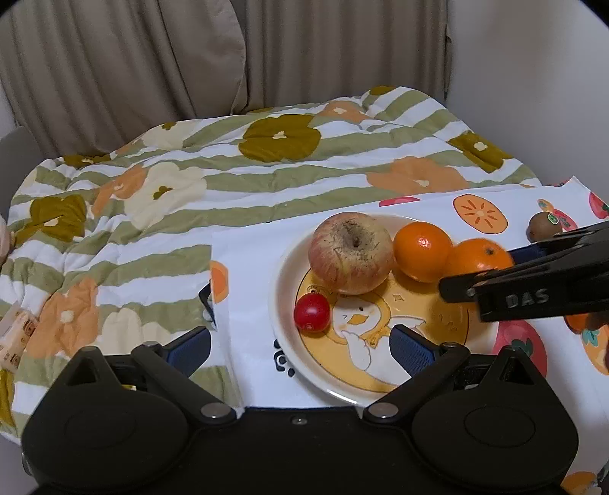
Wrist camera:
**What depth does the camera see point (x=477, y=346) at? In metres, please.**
About 0.191 metres.

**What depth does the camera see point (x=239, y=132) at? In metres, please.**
About 0.919 metres.

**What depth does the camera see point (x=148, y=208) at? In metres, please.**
About 0.704 metres.

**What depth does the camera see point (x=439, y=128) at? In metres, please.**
About 0.900 metres.

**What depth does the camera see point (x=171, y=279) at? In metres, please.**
About 0.547 metres.

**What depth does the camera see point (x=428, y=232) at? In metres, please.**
About 0.236 metres.

